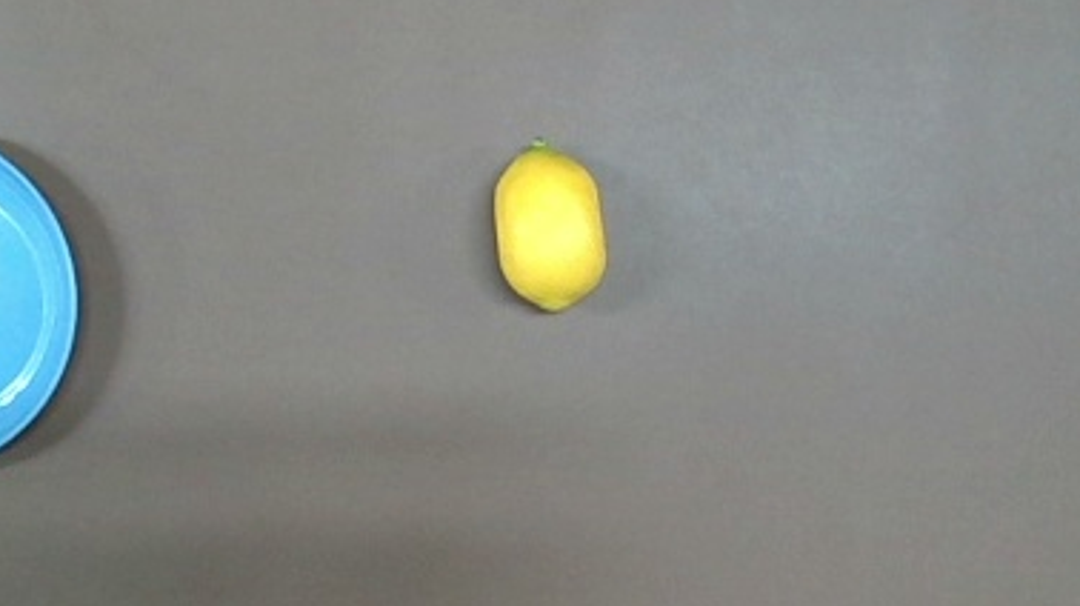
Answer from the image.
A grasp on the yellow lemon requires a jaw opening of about 5.4 cm.
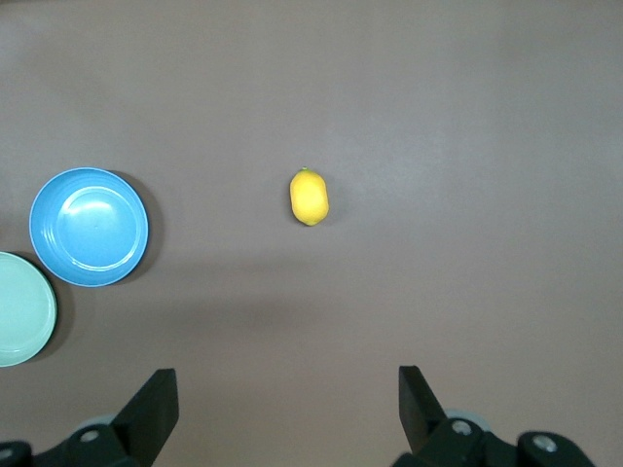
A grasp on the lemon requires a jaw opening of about 5.3 cm.
